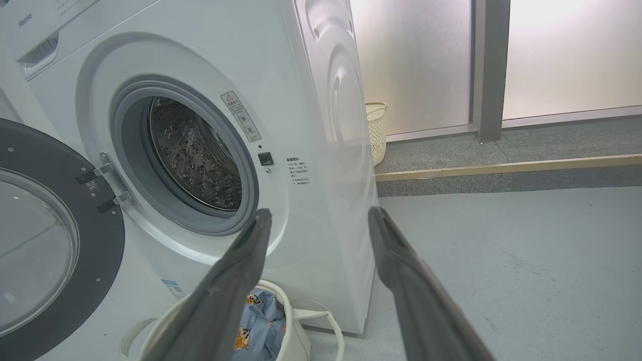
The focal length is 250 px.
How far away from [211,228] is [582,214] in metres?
1.147

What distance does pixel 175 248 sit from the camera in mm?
637

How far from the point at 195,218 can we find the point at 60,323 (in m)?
0.338

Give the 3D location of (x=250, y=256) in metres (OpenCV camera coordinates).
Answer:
(-0.023, 0.026, 0.085)

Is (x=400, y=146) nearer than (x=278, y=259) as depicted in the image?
No

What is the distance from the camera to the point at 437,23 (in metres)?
1.051

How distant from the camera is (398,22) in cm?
108.6

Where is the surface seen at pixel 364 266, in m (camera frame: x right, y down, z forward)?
(0.118, 0.226, 0.643)

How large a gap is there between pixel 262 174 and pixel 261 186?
2.9cm

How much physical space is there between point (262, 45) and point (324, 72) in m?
0.128

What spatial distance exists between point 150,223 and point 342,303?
1.709 feet

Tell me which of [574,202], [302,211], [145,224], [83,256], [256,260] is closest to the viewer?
[256,260]

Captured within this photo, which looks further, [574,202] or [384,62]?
[384,62]

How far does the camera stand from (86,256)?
52.0 centimetres

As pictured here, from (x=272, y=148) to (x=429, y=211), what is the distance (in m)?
0.796

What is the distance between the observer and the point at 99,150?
0.547 m

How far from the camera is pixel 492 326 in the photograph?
1.826ft

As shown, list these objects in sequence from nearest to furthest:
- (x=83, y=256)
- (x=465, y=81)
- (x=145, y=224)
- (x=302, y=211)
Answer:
(x=302, y=211), (x=83, y=256), (x=145, y=224), (x=465, y=81)

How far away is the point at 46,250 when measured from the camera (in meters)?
0.463

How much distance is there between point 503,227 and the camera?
82.3 centimetres

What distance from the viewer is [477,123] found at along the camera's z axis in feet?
3.741

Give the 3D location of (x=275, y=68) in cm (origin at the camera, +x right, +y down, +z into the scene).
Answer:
(-5.9, -15.1, 33.5)

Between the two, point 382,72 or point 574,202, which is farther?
point 382,72
